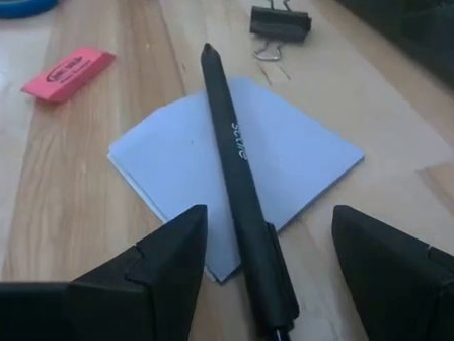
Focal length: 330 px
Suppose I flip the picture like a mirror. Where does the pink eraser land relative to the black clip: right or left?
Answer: right
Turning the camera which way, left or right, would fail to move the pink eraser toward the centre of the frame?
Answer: right
